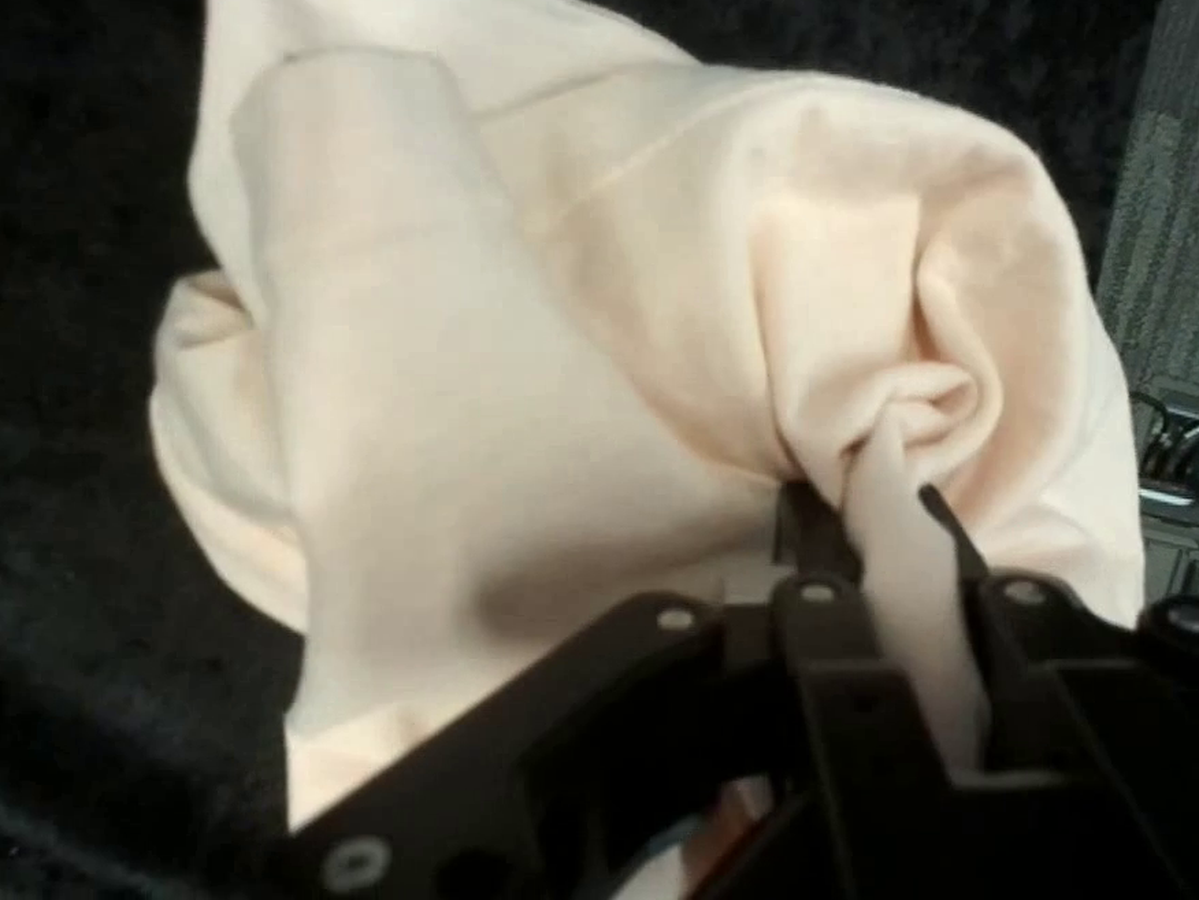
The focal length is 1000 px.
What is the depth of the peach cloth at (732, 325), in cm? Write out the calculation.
Physical span ≈ 15.8 cm
Edge pixels: (159, 377), (1089, 293)
Span in pixels = √((1089 - 159)² + (377 - 293)²) = 934 px
Distance from the camera = focal length · physical span / span in pixels = 1000 · 15.8 / 934 = 16.9 cm
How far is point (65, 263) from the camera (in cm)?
18.1
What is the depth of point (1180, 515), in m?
1.304
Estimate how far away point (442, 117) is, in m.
0.158
